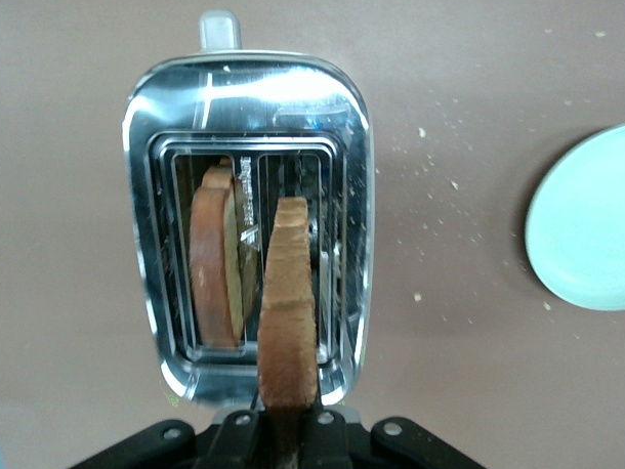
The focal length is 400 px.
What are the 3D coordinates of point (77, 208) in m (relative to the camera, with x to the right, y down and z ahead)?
(-0.260, -0.029, 0.439)

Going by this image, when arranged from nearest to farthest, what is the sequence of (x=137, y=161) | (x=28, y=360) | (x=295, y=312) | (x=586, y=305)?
(x=295, y=312), (x=137, y=161), (x=586, y=305), (x=28, y=360)

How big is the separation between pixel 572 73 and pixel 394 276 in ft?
0.871

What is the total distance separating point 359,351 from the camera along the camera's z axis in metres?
0.281

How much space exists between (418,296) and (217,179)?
30.2 cm

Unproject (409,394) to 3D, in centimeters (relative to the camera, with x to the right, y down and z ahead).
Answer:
(12.4, 20.5, 50.1)

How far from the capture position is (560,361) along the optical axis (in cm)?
47.7

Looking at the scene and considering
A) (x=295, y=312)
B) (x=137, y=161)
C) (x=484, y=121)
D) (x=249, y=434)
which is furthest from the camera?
(x=484, y=121)

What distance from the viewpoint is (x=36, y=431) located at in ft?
1.801

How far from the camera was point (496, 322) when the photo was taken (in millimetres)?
462

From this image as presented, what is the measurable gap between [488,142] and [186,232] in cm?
30.9

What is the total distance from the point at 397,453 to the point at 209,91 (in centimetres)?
19.8

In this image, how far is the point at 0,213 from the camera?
0.445m

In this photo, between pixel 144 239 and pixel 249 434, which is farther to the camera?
pixel 144 239

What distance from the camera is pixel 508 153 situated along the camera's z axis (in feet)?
1.316

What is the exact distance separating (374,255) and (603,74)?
0.282 meters

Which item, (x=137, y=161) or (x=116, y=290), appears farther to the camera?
(x=116, y=290)

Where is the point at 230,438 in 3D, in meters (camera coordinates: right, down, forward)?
(-0.022, 0.056, 0.107)

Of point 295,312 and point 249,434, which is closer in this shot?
point 249,434

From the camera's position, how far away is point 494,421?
1.670 ft

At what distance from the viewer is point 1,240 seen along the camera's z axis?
456mm

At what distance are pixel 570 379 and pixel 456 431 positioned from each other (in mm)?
156

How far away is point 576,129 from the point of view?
1.281 ft
